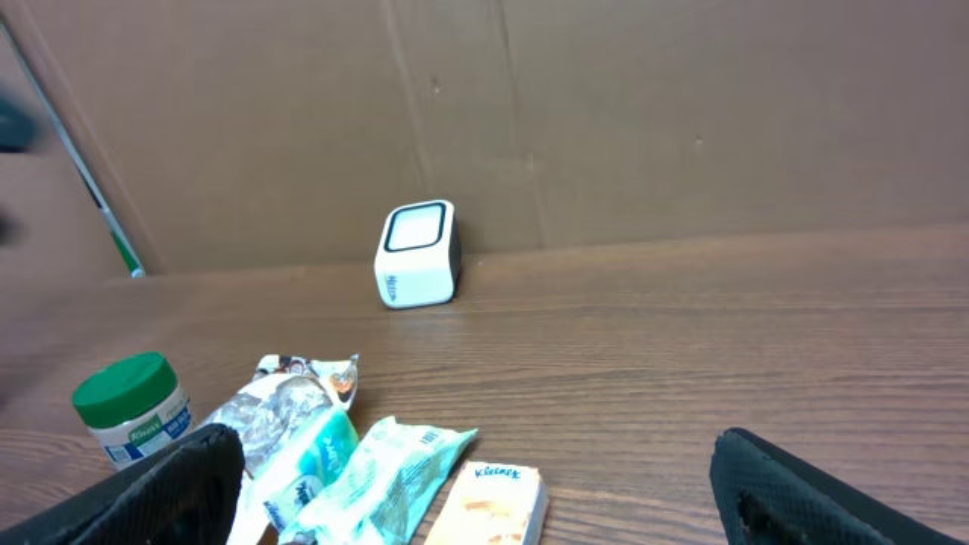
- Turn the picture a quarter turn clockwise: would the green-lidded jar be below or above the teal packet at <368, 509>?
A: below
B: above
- B
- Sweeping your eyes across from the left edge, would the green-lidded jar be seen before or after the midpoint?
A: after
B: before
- B
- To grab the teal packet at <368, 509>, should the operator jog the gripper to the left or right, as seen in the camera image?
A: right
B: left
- B
